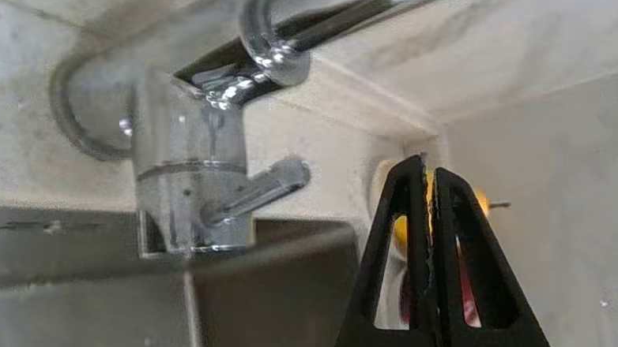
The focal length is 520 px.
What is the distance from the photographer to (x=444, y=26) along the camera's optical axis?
1.170ft

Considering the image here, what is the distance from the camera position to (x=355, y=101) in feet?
1.466

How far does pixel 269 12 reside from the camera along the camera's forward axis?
20.6 cm

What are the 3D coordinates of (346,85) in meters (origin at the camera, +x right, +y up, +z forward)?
(0.032, 0.071, 0.420)

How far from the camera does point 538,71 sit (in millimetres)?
448

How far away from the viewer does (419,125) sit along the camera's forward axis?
535mm

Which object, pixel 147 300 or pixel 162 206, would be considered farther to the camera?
pixel 147 300

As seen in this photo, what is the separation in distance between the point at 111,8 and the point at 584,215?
43.2 centimetres

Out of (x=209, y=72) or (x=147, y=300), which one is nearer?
(x=209, y=72)

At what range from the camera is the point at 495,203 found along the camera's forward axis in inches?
20.70

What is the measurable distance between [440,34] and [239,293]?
1.088ft

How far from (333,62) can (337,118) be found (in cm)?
8.0

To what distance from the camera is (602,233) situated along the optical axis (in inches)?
17.97

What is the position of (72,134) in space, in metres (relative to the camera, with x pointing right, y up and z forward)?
(-0.106, 0.017, 0.248)

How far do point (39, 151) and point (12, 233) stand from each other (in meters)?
0.068

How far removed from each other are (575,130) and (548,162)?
0.041 meters

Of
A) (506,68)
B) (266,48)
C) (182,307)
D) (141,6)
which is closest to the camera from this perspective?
(266,48)

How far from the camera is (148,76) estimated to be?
8.96 inches

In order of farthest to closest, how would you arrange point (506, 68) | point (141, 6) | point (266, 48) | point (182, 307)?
point (182, 307), point (506, 68), point (141, 6), point (266, 48)

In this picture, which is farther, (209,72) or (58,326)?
(58,326)

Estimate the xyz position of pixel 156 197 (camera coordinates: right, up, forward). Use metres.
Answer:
(-0.059, -0.010, 0.211)

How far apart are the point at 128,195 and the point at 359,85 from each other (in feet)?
0.729

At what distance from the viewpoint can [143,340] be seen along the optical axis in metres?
0.514
